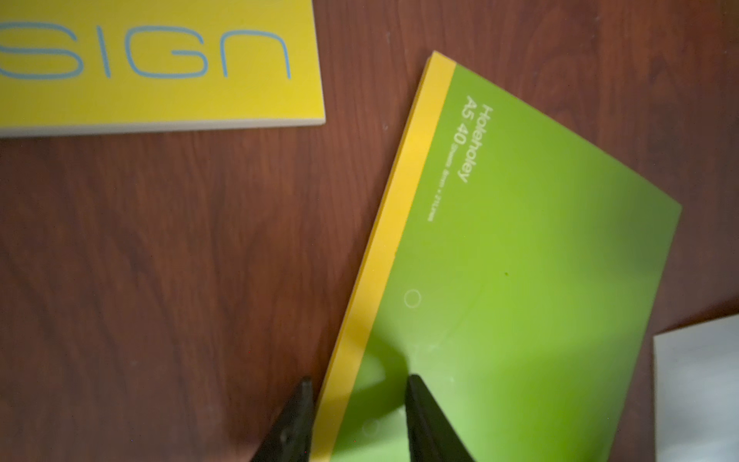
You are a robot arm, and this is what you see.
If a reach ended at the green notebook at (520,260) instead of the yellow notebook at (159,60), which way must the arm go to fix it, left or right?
left

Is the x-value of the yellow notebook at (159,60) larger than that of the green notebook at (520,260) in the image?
no

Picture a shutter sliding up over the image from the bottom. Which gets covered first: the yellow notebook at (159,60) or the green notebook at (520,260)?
the green notebook

